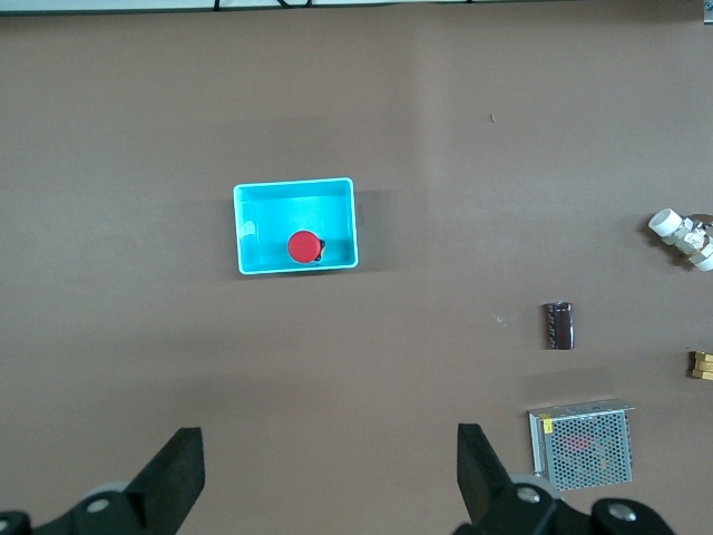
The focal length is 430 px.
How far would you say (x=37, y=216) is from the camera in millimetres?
583

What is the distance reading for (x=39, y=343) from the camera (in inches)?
23.13

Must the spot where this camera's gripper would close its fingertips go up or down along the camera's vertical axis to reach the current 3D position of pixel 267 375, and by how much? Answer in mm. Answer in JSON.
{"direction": "down", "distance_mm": 79}

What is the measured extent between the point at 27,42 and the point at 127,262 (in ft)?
1.05

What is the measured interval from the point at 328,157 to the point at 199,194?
0.18m

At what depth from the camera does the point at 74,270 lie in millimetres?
585

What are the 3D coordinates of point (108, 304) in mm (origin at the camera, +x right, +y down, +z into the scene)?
(-344, 44, 587)

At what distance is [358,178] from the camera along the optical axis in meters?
0.58

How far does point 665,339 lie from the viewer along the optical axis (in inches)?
23.38

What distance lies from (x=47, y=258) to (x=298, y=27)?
463 mm

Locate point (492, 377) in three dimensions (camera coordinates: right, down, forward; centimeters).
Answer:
(18.3, 14.5, 59.4)

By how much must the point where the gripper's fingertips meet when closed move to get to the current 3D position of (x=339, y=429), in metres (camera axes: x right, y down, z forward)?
(-0.018, 0.155, 0.430)

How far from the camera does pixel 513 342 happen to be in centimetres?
59.3

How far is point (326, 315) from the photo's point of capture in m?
0.59

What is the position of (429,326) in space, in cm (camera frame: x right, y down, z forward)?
(9.5, 7.3, 59.2)

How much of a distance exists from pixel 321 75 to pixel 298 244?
24.6 centimetres

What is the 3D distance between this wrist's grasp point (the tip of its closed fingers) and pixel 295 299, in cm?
43.3

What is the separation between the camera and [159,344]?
1.934 ft

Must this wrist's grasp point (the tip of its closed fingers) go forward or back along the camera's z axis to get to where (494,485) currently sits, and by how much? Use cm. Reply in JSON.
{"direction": "back", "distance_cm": 5.1}

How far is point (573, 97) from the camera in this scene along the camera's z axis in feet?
1.92

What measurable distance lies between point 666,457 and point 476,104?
557 mm

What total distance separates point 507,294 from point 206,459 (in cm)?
47.3
